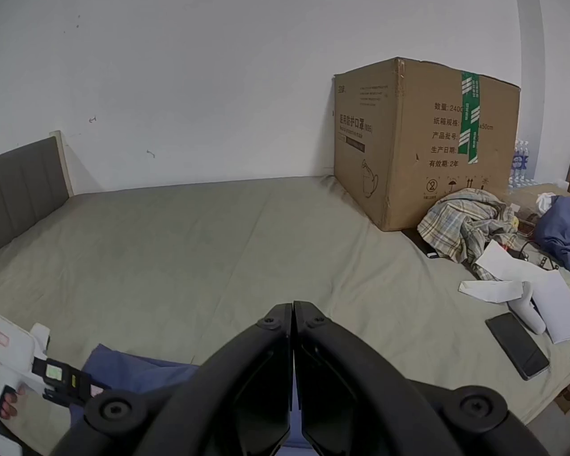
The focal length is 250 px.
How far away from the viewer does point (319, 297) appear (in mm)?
497

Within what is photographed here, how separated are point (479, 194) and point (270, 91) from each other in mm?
953

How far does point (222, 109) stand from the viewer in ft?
3.504

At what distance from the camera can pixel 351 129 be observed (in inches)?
36.21

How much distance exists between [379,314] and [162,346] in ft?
1.301

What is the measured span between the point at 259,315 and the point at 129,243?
496mm

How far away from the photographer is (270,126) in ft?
3.698

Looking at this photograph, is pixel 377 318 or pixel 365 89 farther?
pixel 365 89

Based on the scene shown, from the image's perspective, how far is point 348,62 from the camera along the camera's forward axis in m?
0.994

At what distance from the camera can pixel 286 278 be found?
21.87 inches

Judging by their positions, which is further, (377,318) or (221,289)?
(221,289)

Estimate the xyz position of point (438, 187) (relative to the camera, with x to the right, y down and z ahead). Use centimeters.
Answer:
(46.3, -11.0, 66.7)

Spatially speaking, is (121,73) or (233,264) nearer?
(233,264)

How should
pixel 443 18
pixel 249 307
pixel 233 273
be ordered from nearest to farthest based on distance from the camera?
pixel 249 307
pixel 233 273
pixel 443 18

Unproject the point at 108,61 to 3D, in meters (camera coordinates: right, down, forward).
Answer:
(-0.905, -0.786, 0.878)

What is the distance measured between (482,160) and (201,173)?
3.931 ft

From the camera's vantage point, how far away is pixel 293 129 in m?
1.141

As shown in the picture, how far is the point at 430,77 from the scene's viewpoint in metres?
0.513

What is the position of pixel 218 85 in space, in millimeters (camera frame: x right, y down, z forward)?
(-314, -640, 1012)

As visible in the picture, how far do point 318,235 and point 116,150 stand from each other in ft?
3.683

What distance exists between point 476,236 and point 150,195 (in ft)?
4.050

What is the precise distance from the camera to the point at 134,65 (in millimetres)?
913

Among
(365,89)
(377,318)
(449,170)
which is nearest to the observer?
(377,318)
